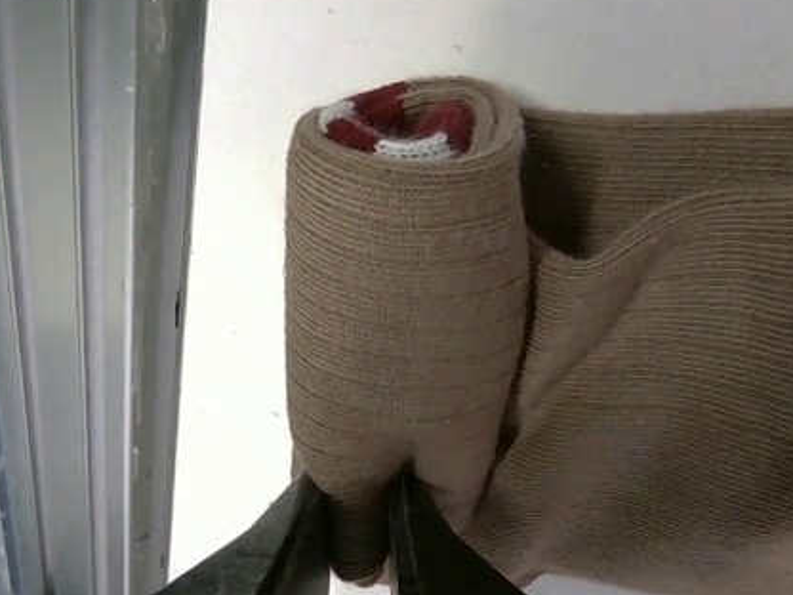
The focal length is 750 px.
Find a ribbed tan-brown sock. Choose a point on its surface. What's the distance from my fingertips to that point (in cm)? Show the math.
Where the fingertips would meet: pixel (362, 488), depth: about 14.9 cm
Ribbed tan-brown sock: pixel (668, 351), depth: about 10.5 cm
Forward = object depth - fingertip depth = 10.5 - 14.9 = -4.4 cm
Right of the fingertips: about 4.4 cm
Down from the fingertips: about -2.4 cm
Straight-line distance = sqrt(forward^2 + right^2 + down^2) = sqrt((-4.4)^2 + 4.4^2 + (-2.4)^2) = 6.7 cm
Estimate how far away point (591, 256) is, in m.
0.11
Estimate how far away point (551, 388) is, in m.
0.12
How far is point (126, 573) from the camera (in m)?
0.25
